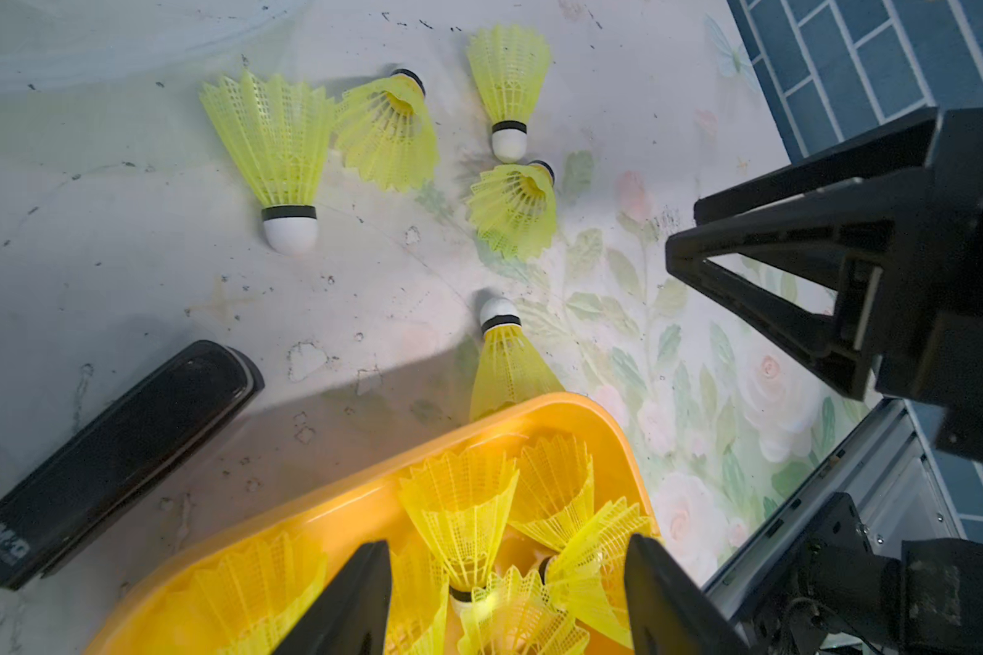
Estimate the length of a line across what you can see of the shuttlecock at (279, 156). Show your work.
Actual size ≈ 4.8 cm
Edge pixels: (242, 174), (330, 132)
Apparent size = sqrt((330 - 242)^2 + (174 - 132)^2) = 98 px
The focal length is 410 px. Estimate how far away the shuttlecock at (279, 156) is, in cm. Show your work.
Depth = focal length * actual size / apparent size = 410 * 4.8 / 98 = 20.1 cm
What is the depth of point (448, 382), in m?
0.264
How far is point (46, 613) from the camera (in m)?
0.166
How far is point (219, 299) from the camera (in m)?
0.216
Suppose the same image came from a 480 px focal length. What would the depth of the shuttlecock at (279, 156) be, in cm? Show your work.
Depth = focal length * actual size / apparent size = 480 * 4.8 / 98 = 23.5 cm
